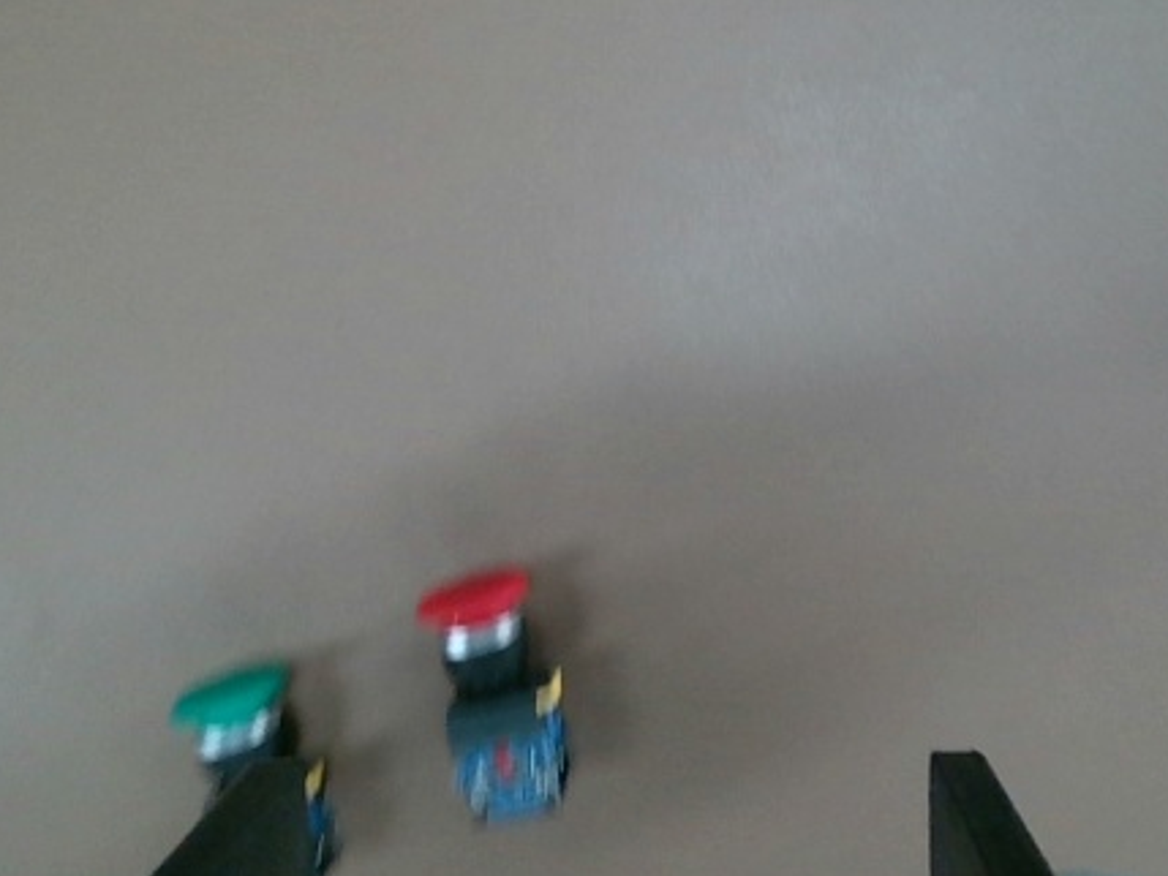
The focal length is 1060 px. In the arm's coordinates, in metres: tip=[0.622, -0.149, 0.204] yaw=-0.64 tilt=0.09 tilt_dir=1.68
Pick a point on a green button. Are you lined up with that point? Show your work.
Green button: pixel (243, 711)
Going straight down, the gripper lands at: (692, 529)
Error right in the image ≈ -0.154 m
Error up in the image ≈ -0.059 m
Image right, in the arm's axes = (cos(yaw), sin(yaw)) = (cos(-0.64), sin(-0.64)) = (0.802, -0.597)
Image up, in the arm's axes = (-sin(yaw), cos(yaw)) = (0.597, 0.802)
Move = error right × image right + error up × image up = -0.154 × (0.802, -0.597) + (-0.059) × (0.597, 0.802) = (-0.159, 0.045) m
Goal = tip + move = (0.622, -0.149) + (-0.159, 0.045) = (0.463, -0.104) m
Length of the move = √((-0.159)² + 0.045²) = 0.165 m
Lined up (within 0.02 m)? 0.165 ≥ 0.02, so no
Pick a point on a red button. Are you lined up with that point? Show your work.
Red button: pixel (496, 686)
Going straight down, the gripper lands at: (692, 529)
Error right in the image ≈ -0.067 m
Error up in the image ≈ -0.051 m
Image right, in the arm's axes = (cos(yaw), sin(yaw)) = (cos(-0.64), sin(-0.64)) = (0.802, -0.597)
Image up, in the arm's axes = (-sin(yaw), cos(yaw)) = (0.597, 0.802)
Move = error right × image right + error up × image up = -0.067 × (0.802, -0.597) + (-0.051) × (0.597, 0.802) = (-0.084, -0.001) m
Goal = tip + move = (0.622, -0.149) + (-0.084, -0.001) = (0.538, -0.150) m
Length of the move = √((-0.084)² + (-0.001)²) = 0.084 m
Lined up (within 0.02 m)? 0.084 ≥ 0.02, so no
